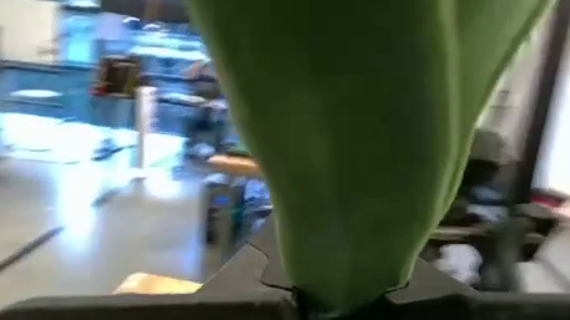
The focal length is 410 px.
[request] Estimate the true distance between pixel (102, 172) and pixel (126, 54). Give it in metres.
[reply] 1.434
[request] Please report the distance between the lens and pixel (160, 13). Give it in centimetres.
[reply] 452.3
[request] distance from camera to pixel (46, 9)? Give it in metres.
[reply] 4.545
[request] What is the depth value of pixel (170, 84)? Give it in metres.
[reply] 4.691
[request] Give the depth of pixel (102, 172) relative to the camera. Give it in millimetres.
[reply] 4193
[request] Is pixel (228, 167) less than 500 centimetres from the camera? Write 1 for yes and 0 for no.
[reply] 1
